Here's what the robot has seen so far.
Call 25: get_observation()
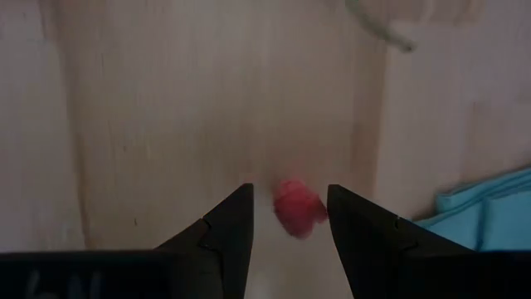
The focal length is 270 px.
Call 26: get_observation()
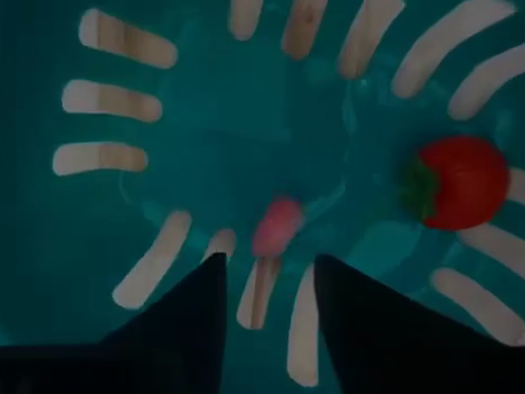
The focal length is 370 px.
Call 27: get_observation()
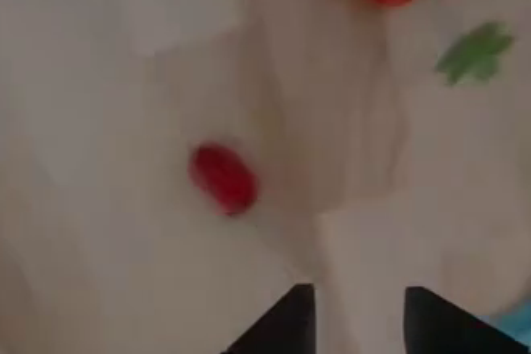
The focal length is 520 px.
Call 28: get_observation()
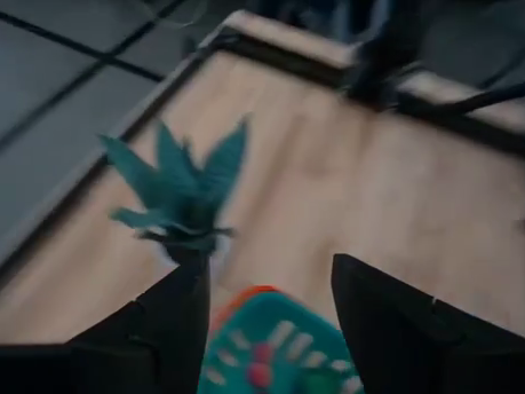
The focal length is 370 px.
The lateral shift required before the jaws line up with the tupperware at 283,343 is five centimetres right.
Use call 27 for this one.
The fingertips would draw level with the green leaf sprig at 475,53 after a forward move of twelve centimetres.
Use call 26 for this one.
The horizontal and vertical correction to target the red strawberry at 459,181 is nine centimetres right and one centimetre up.
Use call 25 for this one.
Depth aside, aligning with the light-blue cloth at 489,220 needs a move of ten centimetres right and two centimetres down.
